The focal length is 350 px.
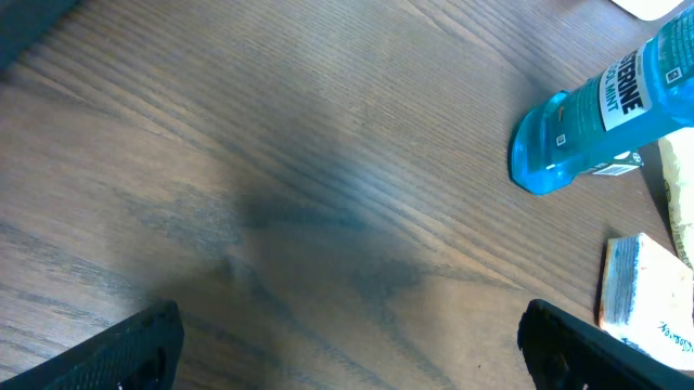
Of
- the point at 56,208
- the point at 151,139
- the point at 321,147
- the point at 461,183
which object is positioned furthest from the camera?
the point at 461,183

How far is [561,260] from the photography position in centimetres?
24.2

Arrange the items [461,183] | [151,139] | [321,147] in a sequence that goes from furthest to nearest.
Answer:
1. [461,183]
2. [321,147]
3. [151,139]

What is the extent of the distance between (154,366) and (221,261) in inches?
3.30

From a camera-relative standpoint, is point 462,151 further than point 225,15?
Yes

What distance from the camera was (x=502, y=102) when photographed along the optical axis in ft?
0.897

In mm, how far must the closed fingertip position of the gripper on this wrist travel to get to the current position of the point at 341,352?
89

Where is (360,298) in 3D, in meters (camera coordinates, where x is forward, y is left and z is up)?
(0.185, -0.006, -0.054)

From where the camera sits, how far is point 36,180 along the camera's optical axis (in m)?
0.151

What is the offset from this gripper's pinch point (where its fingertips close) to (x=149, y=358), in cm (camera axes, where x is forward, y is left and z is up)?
(-1.3, 4.6, -0.4)

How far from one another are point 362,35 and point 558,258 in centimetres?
20.6

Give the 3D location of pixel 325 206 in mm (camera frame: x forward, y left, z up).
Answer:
(194, 13, -6)

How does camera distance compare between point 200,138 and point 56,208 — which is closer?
point 56,208

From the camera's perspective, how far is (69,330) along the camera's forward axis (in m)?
0.139

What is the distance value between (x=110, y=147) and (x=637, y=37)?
51.6 cm

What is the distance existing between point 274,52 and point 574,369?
211mm

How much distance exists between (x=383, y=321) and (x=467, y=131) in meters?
0.146

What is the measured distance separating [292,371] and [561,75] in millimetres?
326

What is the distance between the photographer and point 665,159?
0.305 metres

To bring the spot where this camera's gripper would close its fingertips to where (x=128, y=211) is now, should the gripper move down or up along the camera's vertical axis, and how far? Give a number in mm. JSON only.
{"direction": "up", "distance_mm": 26}

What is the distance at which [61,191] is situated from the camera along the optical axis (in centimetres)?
15.3

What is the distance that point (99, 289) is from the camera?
0.147 metres

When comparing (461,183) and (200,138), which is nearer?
(200,138)

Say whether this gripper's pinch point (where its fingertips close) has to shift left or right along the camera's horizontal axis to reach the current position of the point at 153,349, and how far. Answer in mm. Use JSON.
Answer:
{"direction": "left", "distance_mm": 46}

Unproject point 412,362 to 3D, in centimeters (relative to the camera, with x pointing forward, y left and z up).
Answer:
(18.3, -3.3, -8.7)

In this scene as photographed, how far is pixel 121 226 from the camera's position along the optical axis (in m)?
0.157

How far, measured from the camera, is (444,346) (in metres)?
0.192
